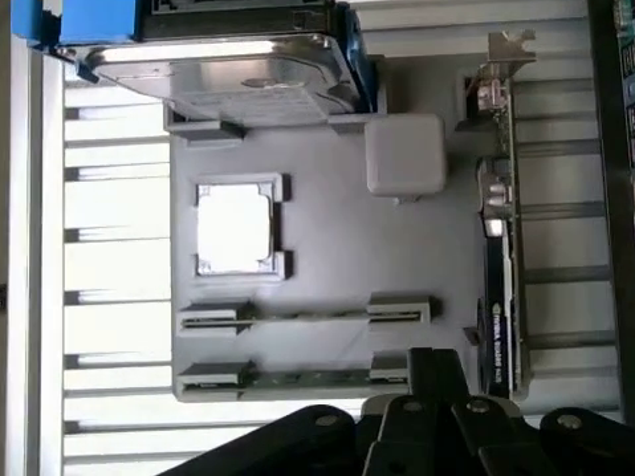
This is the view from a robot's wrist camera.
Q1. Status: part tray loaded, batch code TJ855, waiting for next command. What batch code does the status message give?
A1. The batch code is TJ855.

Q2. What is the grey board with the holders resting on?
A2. The grey board is resting on a slatted, light-coloured metal surface.

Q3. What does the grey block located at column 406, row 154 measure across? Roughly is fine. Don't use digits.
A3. three centimetres

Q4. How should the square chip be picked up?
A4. Hold it gently by its edges and avoid touching the contacts underneath.

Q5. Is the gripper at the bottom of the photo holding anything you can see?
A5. No, nothing visible

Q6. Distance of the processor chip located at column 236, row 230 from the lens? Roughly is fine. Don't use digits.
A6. thirty-one centimetres

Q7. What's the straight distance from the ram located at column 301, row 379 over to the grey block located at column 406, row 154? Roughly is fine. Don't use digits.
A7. nineteen centimetres

